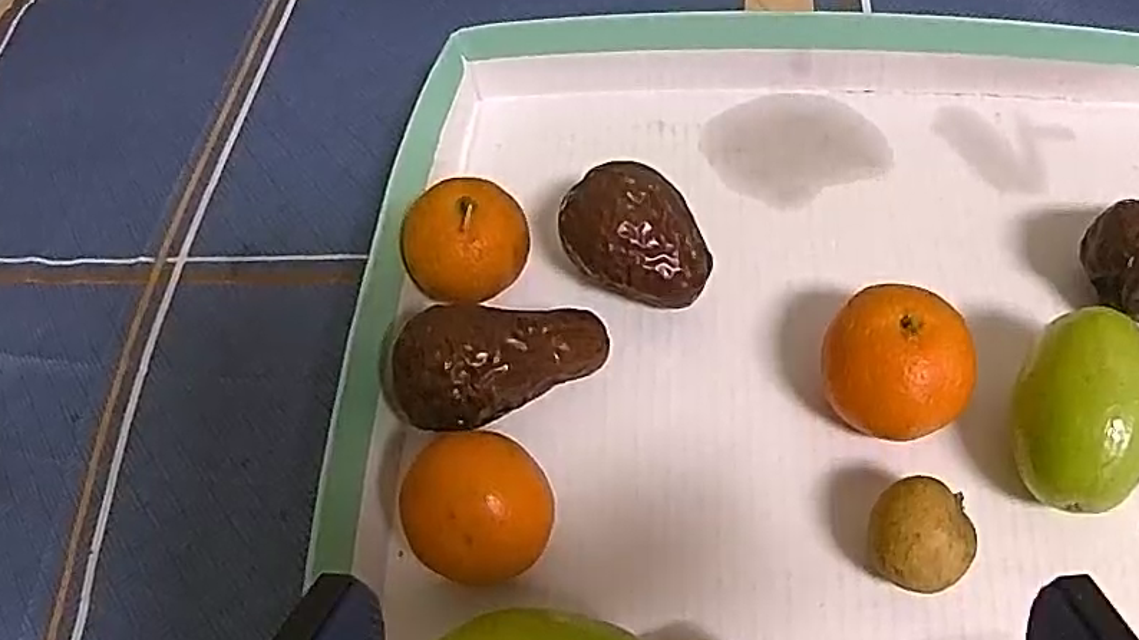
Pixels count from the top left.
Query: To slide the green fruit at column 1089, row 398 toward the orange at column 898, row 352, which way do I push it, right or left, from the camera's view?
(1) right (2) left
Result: (2) left
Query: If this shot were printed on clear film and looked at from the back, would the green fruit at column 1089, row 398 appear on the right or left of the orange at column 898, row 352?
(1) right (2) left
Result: (2) left
